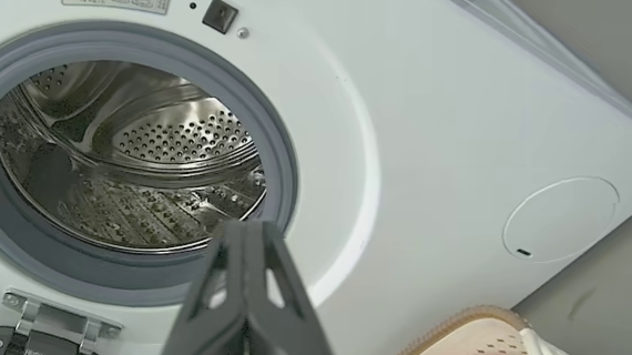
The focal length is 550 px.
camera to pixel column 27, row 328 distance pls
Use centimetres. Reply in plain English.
The camera sees pixel column 27, row 328 at a depth of 57.5 cm.
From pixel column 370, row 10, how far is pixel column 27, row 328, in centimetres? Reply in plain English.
The direct distance between pixel column 370, row 10 and pixel column 27, row 328 works out to 49.6 cm.
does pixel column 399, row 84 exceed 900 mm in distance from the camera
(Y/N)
N
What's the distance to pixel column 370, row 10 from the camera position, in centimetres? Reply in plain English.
From where the picture was taken, pixel column 370, row 10 is about 42.4 cm away.
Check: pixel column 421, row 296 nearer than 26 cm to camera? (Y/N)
N
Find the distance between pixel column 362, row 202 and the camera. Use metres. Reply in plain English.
Measured from the camera, pixel column 362, row 202 is 0.554 m away.
